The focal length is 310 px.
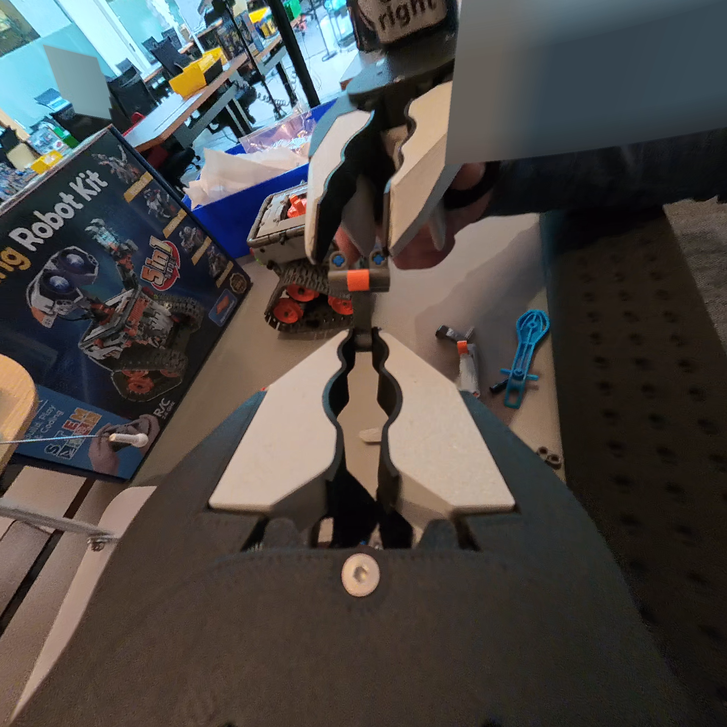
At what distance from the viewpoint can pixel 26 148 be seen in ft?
13.299

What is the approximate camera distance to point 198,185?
451 mm

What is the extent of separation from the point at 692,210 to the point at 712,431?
1.546m

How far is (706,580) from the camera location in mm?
153

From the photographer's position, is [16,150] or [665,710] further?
[16,150]

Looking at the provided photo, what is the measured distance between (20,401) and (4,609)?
29.0 cm

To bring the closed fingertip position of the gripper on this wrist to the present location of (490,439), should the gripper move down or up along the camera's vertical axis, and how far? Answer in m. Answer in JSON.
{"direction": "down", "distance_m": 0.035}

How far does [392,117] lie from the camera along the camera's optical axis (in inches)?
6.74

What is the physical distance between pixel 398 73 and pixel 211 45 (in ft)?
20.090

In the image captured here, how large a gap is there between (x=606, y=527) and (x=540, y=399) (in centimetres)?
9.5

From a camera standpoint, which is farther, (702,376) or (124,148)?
(124,148)

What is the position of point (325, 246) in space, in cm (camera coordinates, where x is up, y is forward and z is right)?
(5.1, 13.2, -1.7)

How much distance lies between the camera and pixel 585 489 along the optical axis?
19.3cm

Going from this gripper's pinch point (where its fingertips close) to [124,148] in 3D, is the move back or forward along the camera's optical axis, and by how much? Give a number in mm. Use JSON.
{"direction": "forward", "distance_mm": 179}

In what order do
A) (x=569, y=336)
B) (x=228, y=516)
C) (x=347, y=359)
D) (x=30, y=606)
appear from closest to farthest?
(x=228, y=516)
(x=347, y=359)
(x=569, y=336)
(x=30, y=606)

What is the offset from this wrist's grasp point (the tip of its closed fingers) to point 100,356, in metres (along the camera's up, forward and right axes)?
(-0.008, 0.169, -0.276)

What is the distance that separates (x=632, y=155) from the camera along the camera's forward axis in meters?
0.229

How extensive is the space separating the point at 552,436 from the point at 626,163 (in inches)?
8.49

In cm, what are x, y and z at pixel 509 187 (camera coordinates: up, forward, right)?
(13.4, 23.2, 11.1)

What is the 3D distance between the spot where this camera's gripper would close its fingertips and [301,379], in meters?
0.060

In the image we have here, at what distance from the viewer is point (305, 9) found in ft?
13.485

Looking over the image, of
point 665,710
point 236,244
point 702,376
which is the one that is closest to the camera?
point 665,710

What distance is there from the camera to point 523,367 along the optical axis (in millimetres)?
260

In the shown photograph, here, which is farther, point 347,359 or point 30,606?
point 30,606

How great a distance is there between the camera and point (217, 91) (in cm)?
215.1

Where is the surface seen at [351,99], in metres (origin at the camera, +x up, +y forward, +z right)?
(0.150, 0.173, -0.007)

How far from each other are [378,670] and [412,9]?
0.875ft
